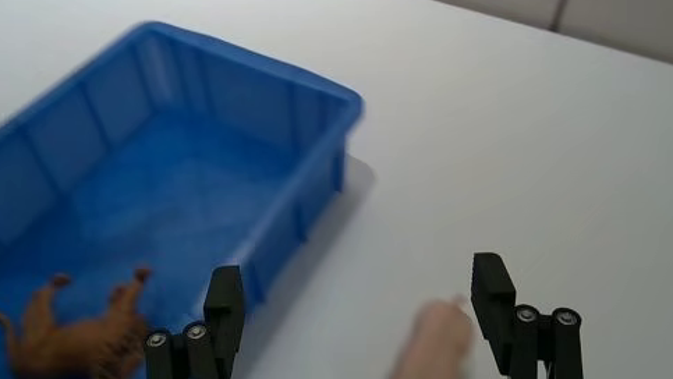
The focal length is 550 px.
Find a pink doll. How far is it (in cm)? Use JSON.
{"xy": [434, 344], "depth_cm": 25.6}
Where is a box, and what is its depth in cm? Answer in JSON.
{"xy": [254, 64], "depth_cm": 36.0}
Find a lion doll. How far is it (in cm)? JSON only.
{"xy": [80, 336], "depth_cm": 27.1}
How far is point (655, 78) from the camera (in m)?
0.462
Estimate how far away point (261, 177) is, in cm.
38.2
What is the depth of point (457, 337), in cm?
26.1
